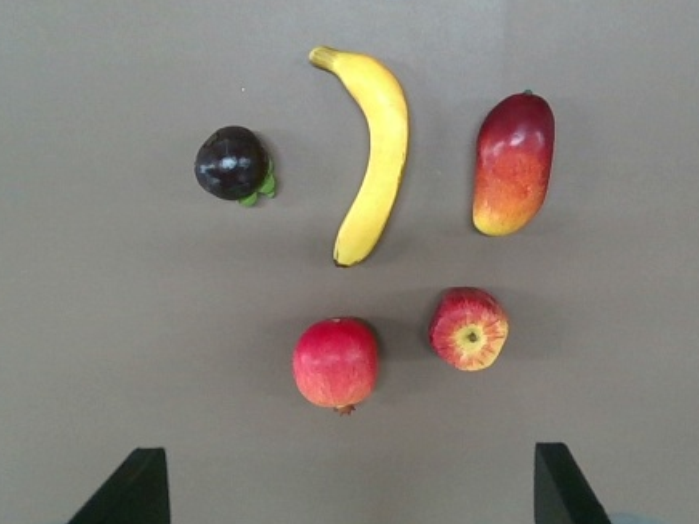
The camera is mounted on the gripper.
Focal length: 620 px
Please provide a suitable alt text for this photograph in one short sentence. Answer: Several fruits and a dark, round item with green leaves lie spread out on a plain surface, with two dark gripper fingers at the lower edge.
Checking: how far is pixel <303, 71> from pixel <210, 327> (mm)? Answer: 256 millimeters
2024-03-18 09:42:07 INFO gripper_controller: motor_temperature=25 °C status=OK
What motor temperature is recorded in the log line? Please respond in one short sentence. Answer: The recorded motor temperature is 25 °C.
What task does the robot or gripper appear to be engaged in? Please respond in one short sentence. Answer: The gripper appears to be positioned to pick up items from the surface below it.
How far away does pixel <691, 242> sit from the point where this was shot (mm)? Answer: 542 millimeters
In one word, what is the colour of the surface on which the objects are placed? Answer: Grey
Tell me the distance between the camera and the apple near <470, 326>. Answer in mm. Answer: 525 millimeters
